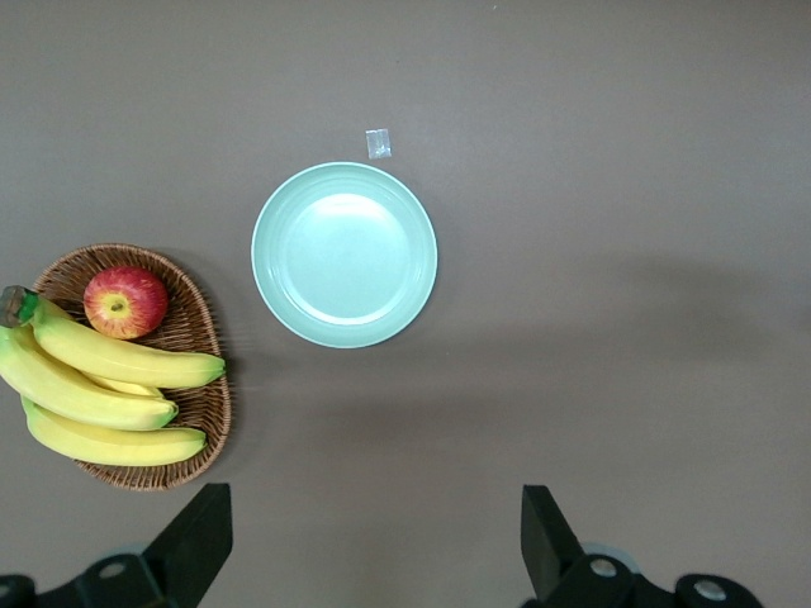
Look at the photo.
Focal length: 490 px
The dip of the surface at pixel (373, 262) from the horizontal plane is 1 deg.
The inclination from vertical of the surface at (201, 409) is 76 deg.
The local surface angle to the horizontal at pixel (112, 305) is 13 deg.
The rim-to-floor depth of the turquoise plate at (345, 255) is 17 millimeters.
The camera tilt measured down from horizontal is 82 deg.
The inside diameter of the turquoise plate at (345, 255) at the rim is 186 millimeters.
